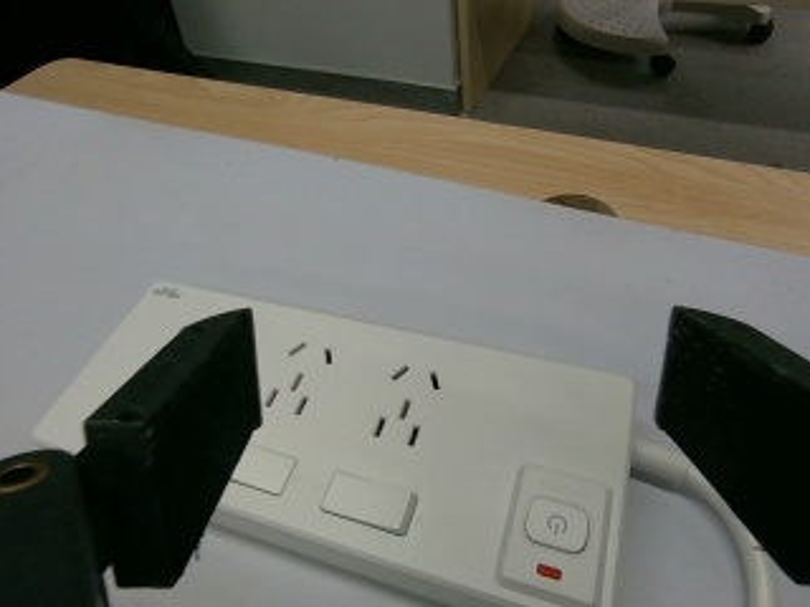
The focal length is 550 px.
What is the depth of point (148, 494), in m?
0.065
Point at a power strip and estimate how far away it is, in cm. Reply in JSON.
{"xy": [434, 474], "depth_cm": 18.0}
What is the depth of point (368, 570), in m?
0.175
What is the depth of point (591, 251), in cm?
27.3
